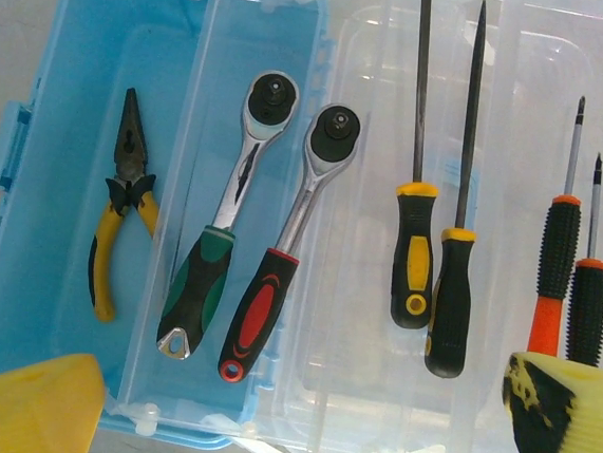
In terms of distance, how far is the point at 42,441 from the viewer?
7.3cm

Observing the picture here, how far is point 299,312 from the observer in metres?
0.287

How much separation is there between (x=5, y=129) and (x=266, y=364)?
185 millimetres

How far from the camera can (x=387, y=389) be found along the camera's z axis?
0.935 feet

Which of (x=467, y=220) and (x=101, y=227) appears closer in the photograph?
(x=467, y=220)

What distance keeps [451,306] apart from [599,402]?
0.338ft

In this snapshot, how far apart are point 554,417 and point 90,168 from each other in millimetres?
295

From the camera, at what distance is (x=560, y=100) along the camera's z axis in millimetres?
314

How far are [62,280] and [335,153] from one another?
205mm

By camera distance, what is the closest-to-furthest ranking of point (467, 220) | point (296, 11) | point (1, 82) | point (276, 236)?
point (467, 220)
point (276, 236)
point (296, 11)
point (1, 82)

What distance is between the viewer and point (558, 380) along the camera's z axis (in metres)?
0.076

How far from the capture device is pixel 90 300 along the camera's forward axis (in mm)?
280

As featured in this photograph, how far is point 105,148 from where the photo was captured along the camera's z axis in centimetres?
29.0

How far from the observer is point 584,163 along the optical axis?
310 mm

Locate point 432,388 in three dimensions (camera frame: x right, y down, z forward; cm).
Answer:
(9.0, 11.1, 28.7)

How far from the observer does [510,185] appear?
12.03 inches

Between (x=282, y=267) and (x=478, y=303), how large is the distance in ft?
0.533

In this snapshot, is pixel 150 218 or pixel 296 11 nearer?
pixel 296 11

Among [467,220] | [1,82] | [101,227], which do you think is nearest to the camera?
[467,220]

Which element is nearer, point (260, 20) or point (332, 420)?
point (260, 20)

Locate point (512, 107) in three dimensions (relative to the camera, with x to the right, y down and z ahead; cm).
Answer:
(16.0, -9.0, 31.2)

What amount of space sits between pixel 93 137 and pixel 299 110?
6.04 inches

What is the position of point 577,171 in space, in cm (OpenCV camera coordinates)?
(20.6, -4.1, 30.9)
